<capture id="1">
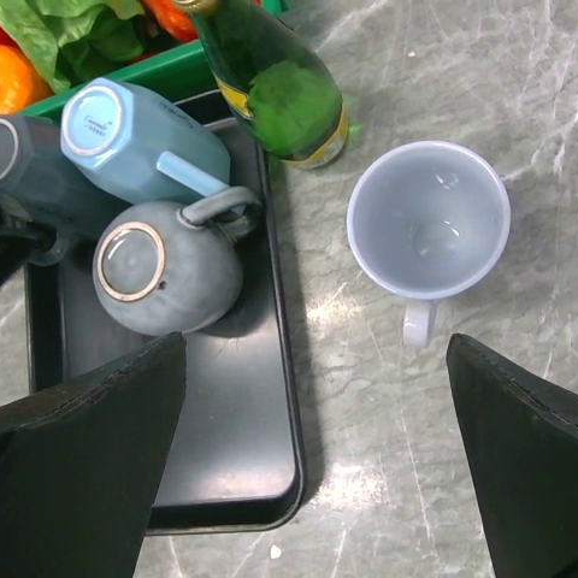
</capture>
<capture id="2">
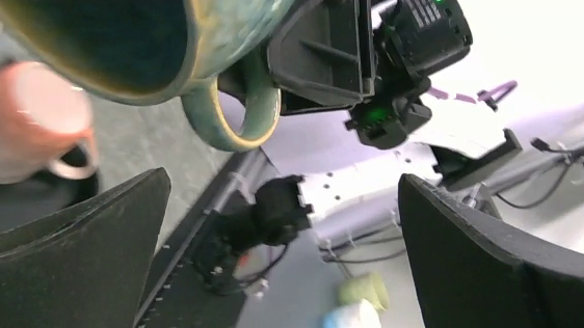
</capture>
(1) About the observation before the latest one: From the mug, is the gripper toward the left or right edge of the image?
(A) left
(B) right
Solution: A
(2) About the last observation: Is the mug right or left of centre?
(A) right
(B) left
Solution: B
